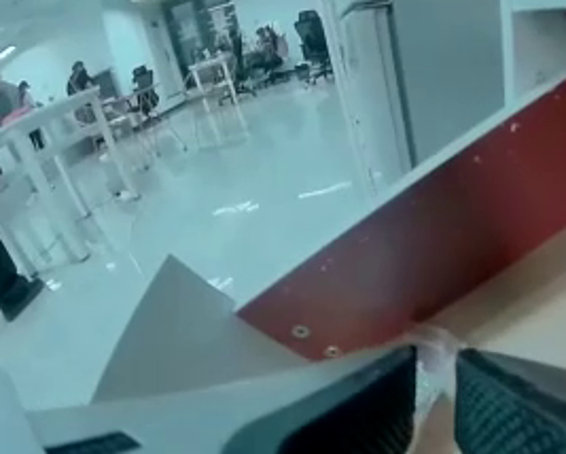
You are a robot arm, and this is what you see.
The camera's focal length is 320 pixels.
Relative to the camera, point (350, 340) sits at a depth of 21.0 centimeters.
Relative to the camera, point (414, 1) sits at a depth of 35.3 centimeters.
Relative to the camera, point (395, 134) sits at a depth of 46.9 centimeters.
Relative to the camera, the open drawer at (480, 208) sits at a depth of 14.3 centimeters.
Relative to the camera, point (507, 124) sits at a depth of 11.7 centimeters.
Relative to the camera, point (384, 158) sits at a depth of 49.7 centimeters.
